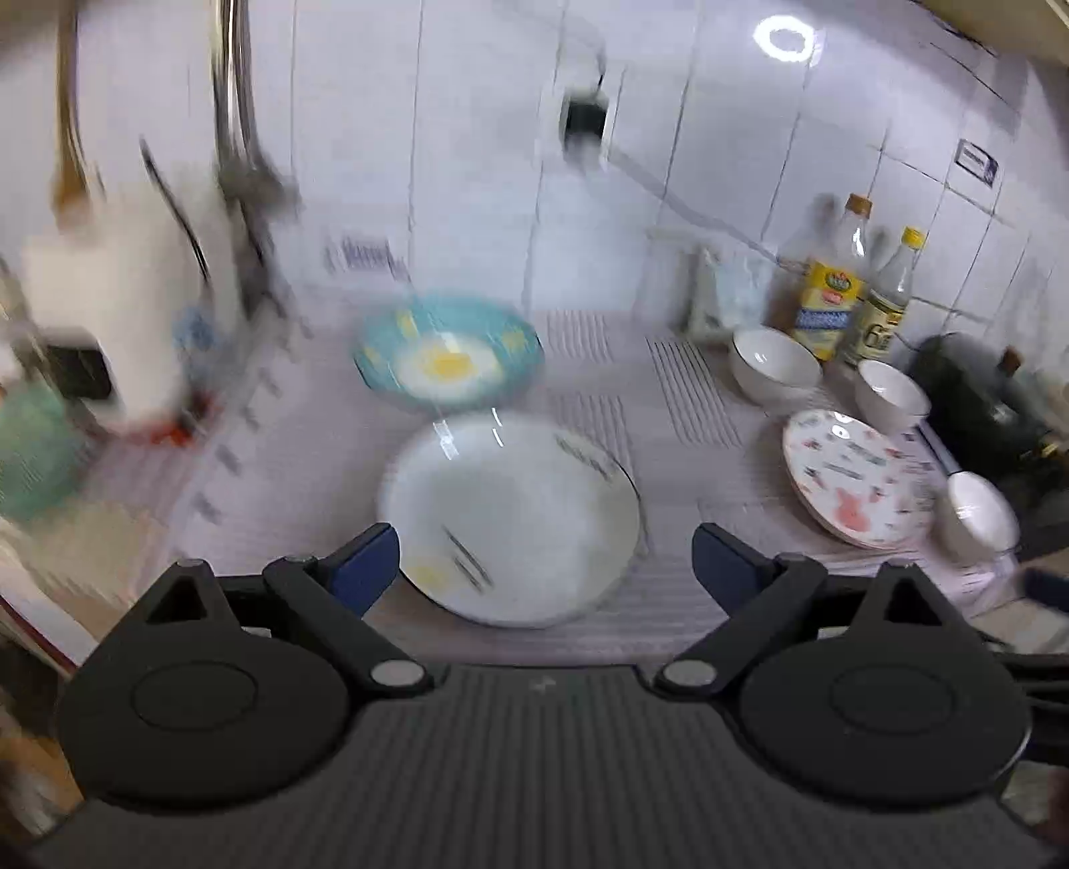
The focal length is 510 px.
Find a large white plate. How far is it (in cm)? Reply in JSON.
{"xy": [512, 519], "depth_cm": 37.9}
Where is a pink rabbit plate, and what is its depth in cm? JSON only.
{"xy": [859, 485], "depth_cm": 47.5}
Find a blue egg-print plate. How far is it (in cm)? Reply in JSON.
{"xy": [448, 358], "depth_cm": 53.5}
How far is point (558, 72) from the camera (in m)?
0.45
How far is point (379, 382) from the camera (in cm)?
47.8
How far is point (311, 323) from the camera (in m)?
0.56
